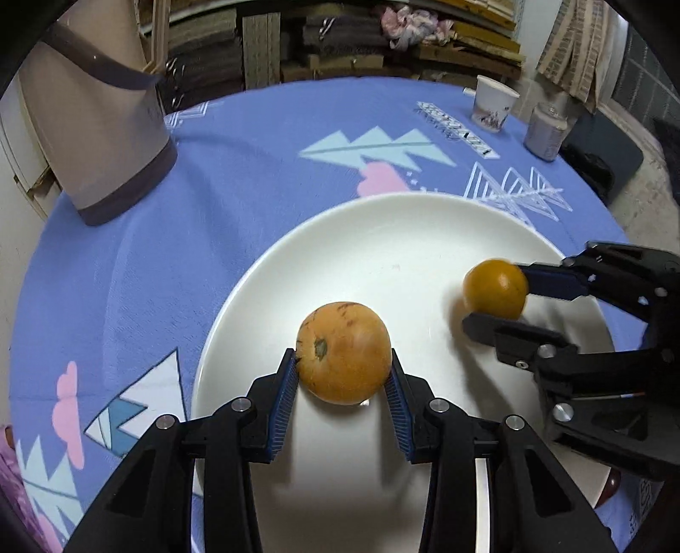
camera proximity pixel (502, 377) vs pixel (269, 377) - Pixel (269, 377)
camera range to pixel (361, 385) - 4 inches
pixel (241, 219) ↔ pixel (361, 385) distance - 6 inches
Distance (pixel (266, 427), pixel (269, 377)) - 1 inch
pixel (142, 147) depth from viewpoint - 7 inches
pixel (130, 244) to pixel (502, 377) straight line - 12 inches
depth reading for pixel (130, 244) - 7 inches
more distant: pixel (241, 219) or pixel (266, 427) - Pixel (241, 219)
